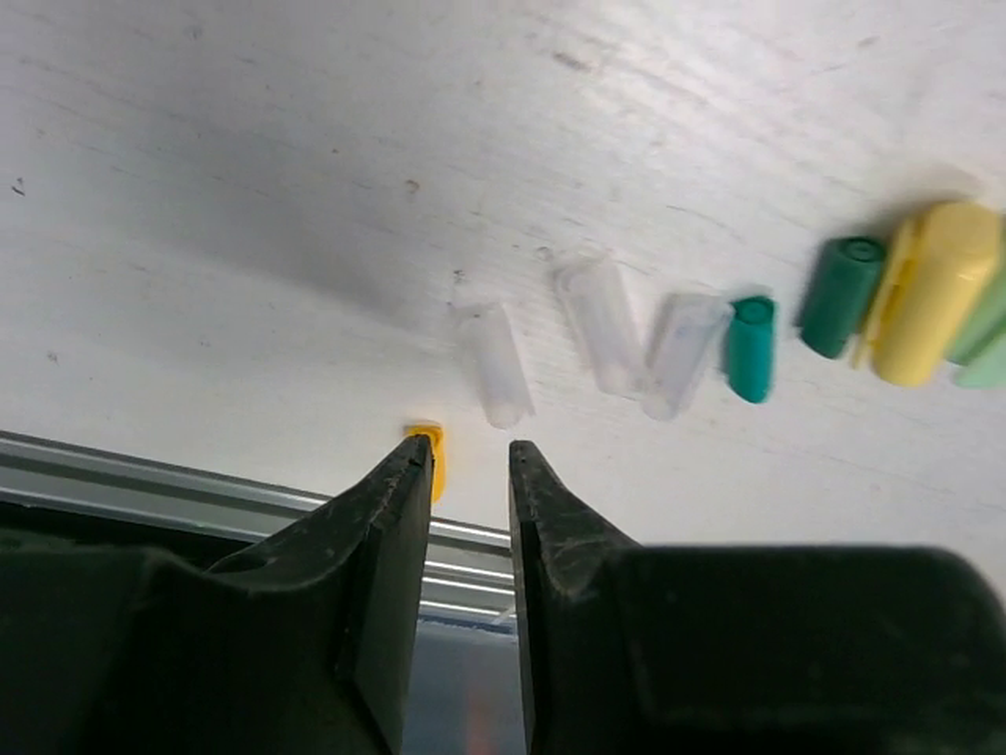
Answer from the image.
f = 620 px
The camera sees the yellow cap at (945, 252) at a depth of 5.0 in.
